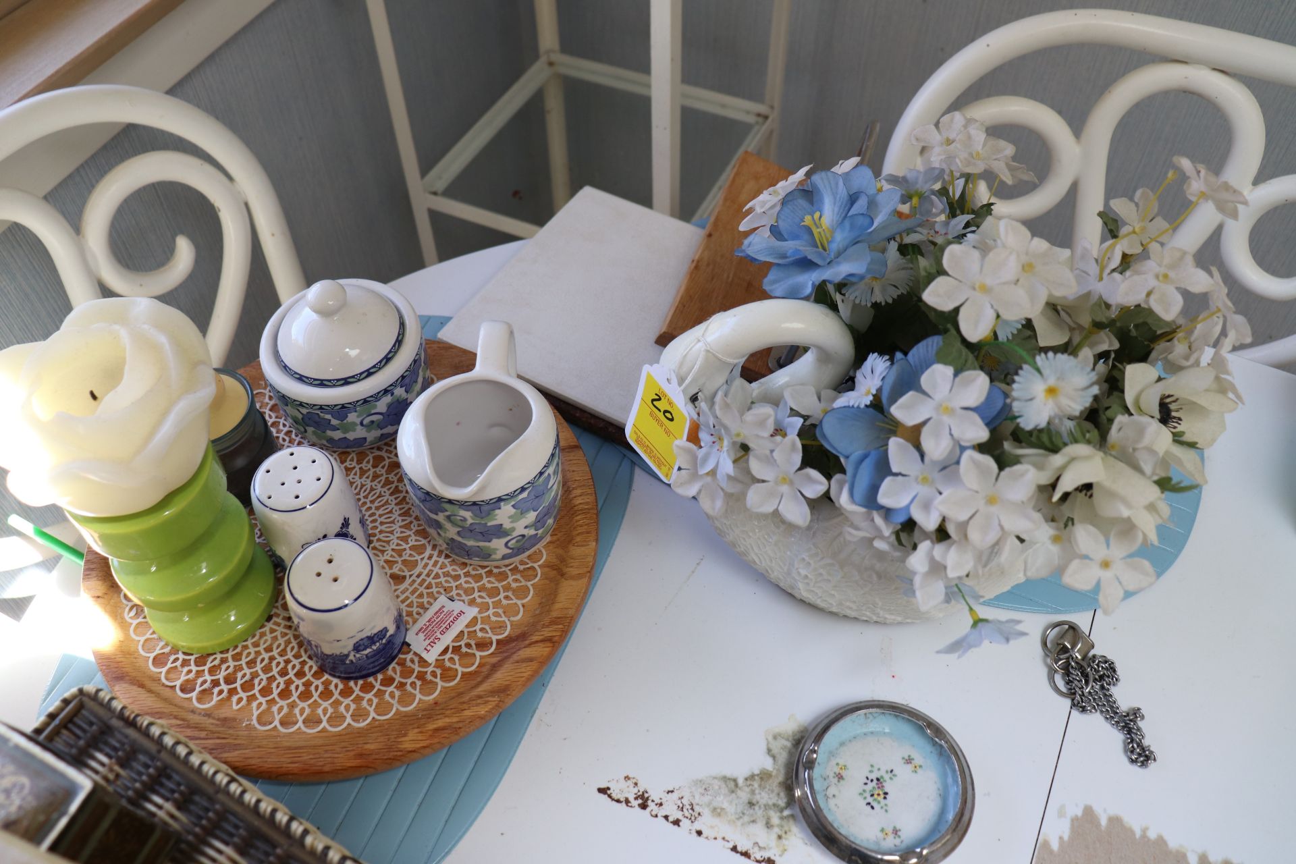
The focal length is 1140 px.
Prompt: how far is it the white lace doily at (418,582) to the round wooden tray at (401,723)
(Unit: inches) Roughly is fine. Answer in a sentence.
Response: Taking depth into account, the white lace doily at (418,582) and the round wooden tray at (401,723) are 3 in apart.

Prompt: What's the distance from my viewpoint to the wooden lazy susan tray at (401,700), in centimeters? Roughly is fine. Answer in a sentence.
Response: The distance from the camera to the wooden lazy susan tray at (401,700) is 61 cm.

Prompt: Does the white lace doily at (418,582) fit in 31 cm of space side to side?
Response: yep

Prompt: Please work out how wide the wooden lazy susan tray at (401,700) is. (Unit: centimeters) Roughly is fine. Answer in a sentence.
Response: The width across the wooden lazy susan tray at (401,700) works out to 26 cm.

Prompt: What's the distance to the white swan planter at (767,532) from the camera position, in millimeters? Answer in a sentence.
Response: From where the picture was taken, the white swan planter at (767,532) is about 611 mm away.

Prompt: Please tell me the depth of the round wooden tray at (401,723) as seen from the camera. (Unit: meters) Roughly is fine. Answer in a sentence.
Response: Along the camera's viewing axis, the round wooden tray at (401,723) is 0.60 m out.

